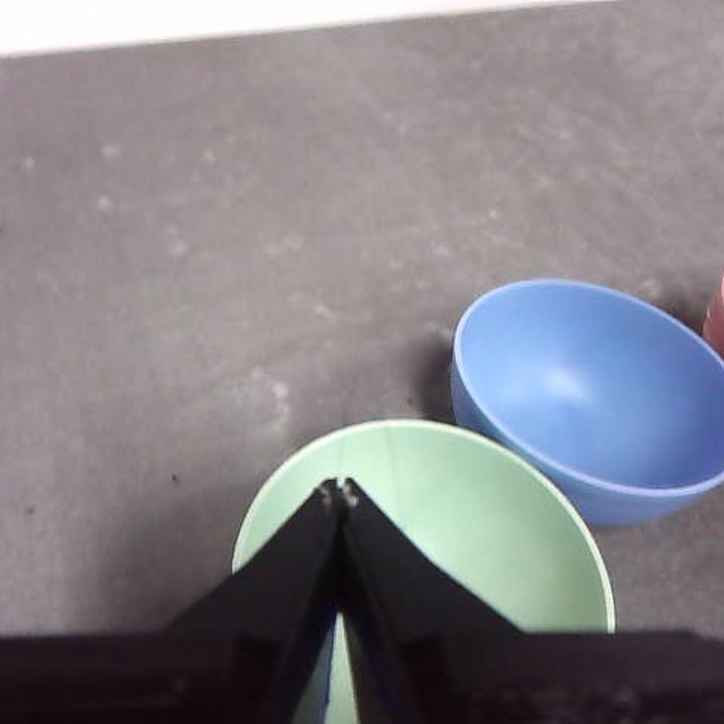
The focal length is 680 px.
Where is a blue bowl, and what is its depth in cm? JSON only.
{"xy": [584, 377], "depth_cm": 41.6}
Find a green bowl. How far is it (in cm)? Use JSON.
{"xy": [483, 513], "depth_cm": 32.2}
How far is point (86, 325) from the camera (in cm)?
44.7
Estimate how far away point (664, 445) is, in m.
0.370
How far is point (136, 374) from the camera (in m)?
0.423
